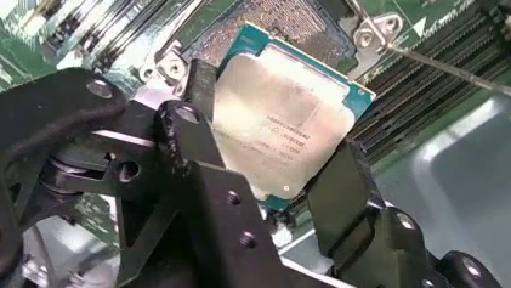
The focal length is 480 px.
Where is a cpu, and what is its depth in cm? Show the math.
Pixel: (288, 118)
Opposite edges: (215, 85), (332, 154)
Apparent span = sqrt((332 - 215)^2 + (154 - 85)^2) = 136 px
Physical span ≈ 4.2 cm
Distance from the camera = focal length * physical span / apparent span = 480 * 4.2 / 136 = 14.8 cm
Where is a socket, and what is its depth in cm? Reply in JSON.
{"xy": [299, 4], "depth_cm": 20.2}
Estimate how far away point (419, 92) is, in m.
0.23
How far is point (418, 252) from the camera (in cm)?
10.8
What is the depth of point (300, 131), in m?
0.14
